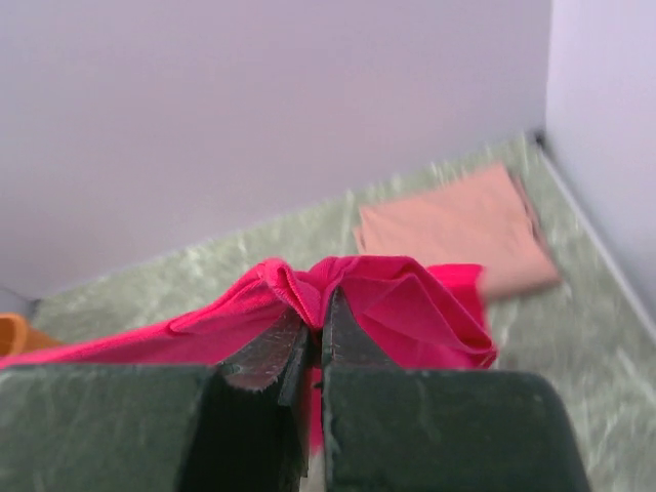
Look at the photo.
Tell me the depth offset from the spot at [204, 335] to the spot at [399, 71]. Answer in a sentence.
The spot at [399, 71] is more remote from the camera than the spot at [204, 335] by 444 mm.
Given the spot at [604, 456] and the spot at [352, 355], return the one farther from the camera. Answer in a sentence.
Ranking the spot at [604, 456] and the spot at [352, 355] by depth, the farther comes out as the spot at [604, 456].
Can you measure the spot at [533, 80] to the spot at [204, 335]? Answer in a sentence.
Measured in 3D, the distance from the spot at [533, 80] to the spot at [204, 335] is 668 mm.
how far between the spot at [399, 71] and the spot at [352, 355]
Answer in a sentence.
A straight line from the spot at [399, 71] to the spot at [352, 355] would be 595 mm long.
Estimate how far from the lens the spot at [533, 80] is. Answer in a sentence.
Seen from the camera, the spot at [533, 80] lies at a depth of 632 mm.
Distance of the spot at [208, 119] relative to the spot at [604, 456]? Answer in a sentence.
In the real scene, the spot at [604, 456] and the spot at [208, 119] are separated by 678 mm, point to point.
